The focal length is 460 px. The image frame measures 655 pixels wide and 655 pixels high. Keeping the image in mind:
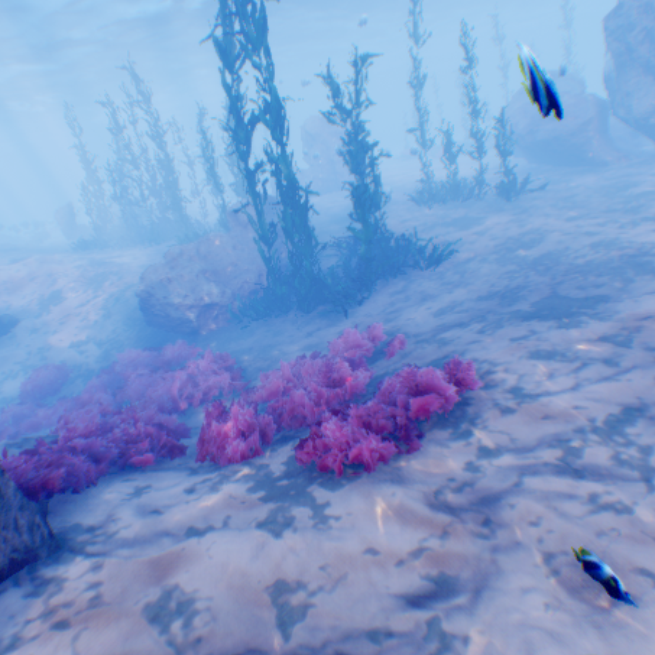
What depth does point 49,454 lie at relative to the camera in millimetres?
5159

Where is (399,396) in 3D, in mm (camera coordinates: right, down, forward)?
(774, 764, 5360)

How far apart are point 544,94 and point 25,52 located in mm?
36908

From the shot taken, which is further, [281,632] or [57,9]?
[57,9]

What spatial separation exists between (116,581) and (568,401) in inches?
186

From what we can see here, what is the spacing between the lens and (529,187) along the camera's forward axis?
57.9 ft

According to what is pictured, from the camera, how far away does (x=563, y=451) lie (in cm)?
456

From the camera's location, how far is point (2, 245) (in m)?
25.3

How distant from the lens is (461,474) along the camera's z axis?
4.44 m

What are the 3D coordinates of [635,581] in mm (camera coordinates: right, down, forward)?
(1944, 1622, 3302)

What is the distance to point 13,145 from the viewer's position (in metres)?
66.7

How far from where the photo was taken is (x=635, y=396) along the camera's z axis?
517cm

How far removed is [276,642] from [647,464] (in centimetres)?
331

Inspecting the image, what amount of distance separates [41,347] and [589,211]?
16952 millimetres

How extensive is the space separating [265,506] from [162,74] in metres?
50.6

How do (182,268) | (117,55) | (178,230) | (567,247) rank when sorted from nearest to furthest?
1. (567,247)
2. (182,268)
3. (178,230)
4. (117,55)

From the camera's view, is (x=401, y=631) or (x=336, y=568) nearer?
(x=401, y=631)

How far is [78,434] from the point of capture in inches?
234

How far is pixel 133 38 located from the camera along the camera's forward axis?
1210 inches

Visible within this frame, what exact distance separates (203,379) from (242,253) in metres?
6.73

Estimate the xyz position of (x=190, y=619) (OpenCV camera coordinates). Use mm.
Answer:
(-1005, 2094, 3328)

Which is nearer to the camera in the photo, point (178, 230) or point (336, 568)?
point (336, 568)

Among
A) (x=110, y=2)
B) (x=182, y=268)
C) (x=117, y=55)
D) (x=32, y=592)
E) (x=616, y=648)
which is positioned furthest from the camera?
(x=117, y=55)
